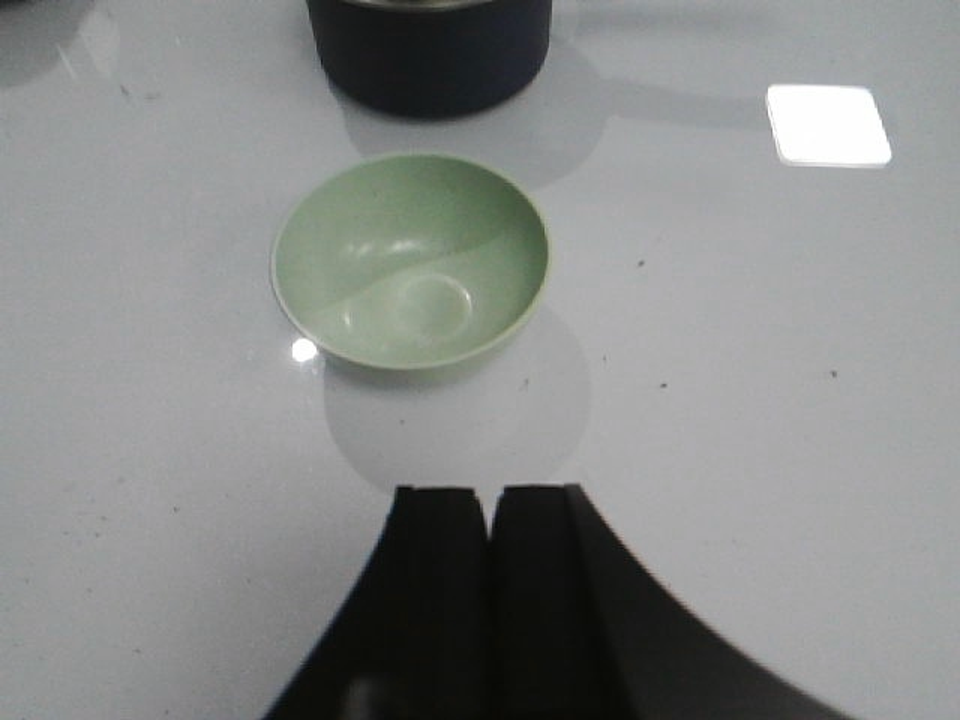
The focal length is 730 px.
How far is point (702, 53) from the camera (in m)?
0.519
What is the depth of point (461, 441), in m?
0.359
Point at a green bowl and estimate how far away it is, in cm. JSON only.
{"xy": [411, 261], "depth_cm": 41.0}
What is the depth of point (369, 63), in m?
0.437
